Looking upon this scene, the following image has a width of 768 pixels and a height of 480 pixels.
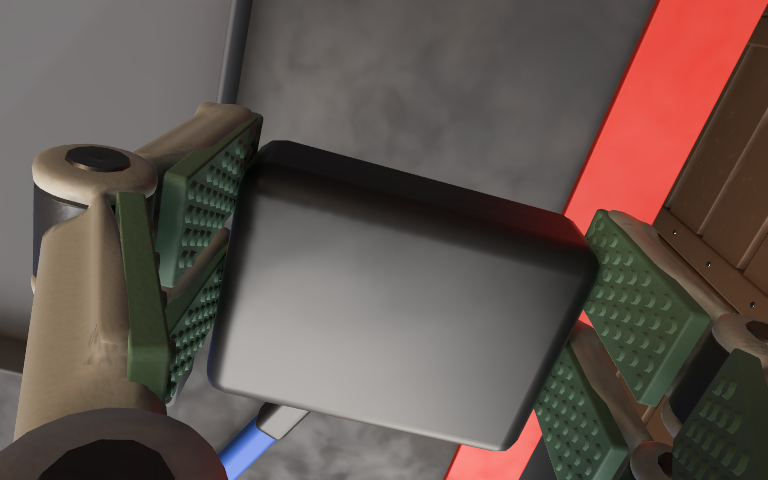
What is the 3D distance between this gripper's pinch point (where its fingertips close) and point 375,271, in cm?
1.3

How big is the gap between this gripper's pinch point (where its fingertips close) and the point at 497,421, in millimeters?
42

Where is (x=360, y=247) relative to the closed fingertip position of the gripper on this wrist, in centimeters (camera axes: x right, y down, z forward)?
(-1.0, -0.7, -1.3)

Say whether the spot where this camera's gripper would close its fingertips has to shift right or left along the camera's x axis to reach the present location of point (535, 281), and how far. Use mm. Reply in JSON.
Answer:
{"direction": "right", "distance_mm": 27}

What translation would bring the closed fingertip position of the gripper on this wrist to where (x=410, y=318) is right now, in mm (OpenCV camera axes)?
(1, 8, -6)

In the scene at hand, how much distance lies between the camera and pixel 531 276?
11.9 cm

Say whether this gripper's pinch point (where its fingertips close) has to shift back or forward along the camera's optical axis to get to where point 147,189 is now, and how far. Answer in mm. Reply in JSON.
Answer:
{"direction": "back", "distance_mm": 49}

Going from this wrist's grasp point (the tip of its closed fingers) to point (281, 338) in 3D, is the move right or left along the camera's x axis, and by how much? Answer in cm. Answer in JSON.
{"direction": "left", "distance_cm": 2.8}

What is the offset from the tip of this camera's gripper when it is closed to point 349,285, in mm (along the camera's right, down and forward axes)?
(-12, 1, -9)

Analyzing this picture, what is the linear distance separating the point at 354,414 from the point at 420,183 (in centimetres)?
5.7

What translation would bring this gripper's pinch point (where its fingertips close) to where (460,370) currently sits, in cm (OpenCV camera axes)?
(1.3, 2.1, 0.0)

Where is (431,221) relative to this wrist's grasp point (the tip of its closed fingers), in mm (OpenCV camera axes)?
(5, -13, -14)

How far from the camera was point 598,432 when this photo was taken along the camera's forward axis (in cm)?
11.0

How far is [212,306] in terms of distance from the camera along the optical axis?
12.6 centimetres

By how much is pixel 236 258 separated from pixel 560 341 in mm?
73

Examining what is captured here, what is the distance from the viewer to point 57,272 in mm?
64

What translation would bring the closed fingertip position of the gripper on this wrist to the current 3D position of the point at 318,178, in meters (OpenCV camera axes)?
(-0.018, -0.021, -0.015)

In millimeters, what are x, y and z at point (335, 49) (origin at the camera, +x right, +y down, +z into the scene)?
(-25, -98, 291)

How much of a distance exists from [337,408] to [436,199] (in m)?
0.055

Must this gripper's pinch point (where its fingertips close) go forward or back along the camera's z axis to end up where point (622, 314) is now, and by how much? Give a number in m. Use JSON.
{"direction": "back", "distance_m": 0.018}
